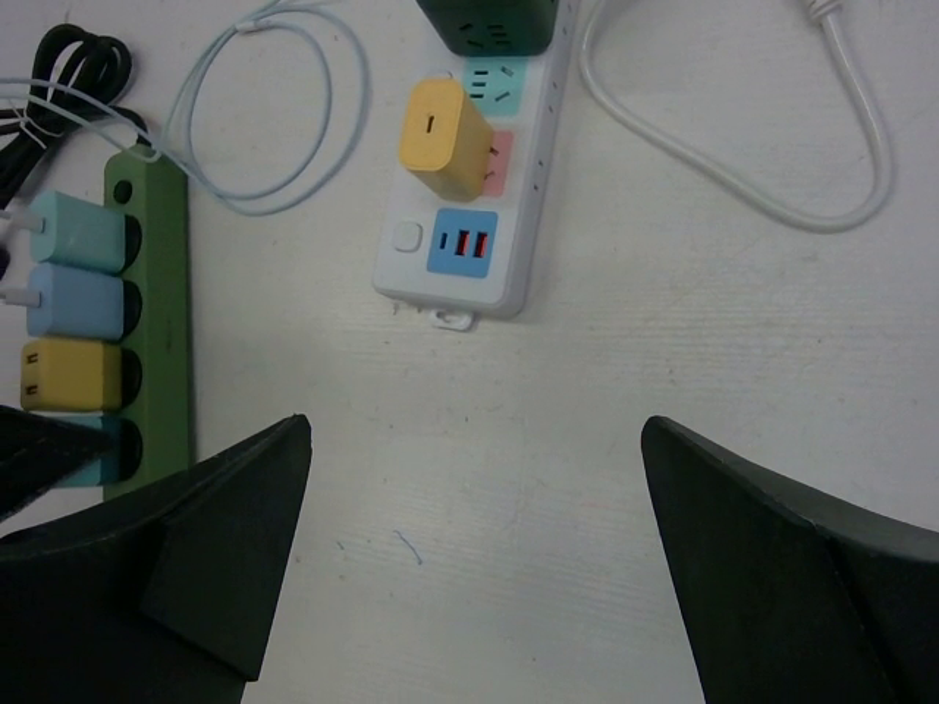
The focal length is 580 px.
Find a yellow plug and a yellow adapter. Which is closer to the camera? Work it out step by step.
Yellow plug: at (448, 135), depth ≈ 25.2 cm
Yellow adapter: at (69, 374), depth ≈ 31.7 cm
Compare the depths: 25.2 < 31.7
Answer: yellow plug
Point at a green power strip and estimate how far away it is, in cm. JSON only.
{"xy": [148, 191], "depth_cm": 36.6}
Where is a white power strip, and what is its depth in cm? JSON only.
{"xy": [467, 285], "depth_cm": 28.8}
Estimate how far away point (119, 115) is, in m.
0.413
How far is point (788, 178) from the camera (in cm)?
26.9
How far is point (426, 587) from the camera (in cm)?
31.2
